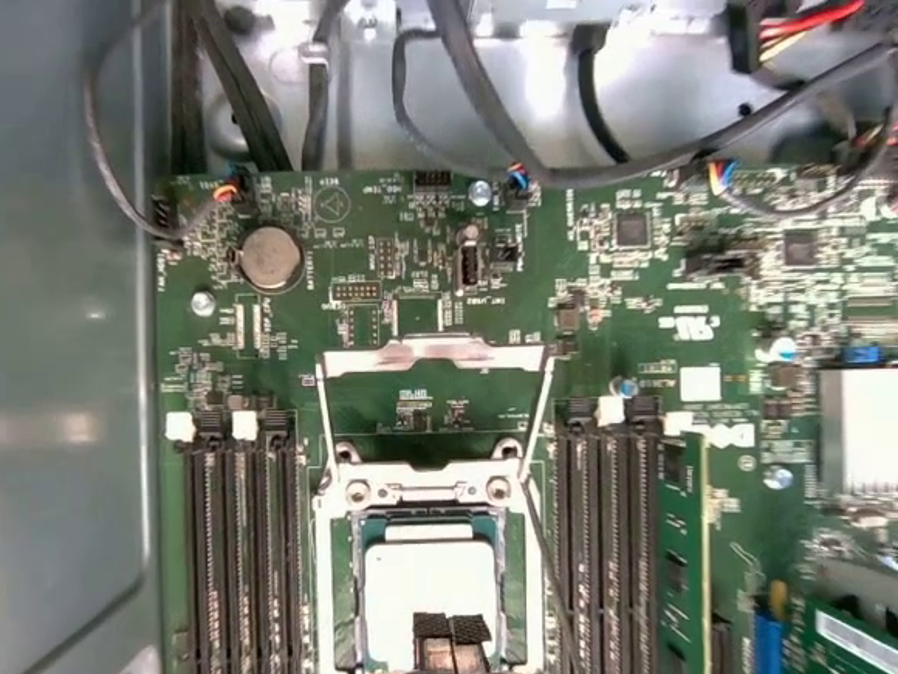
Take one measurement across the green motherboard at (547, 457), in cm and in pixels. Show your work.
Real size ≈ 24.0 cm
Edges: (161, 457), (886, 457)
Size in the image = 886 - 161 = 725 px
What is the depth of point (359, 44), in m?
0.221
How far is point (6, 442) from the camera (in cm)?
13.1
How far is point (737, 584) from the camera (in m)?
0.209
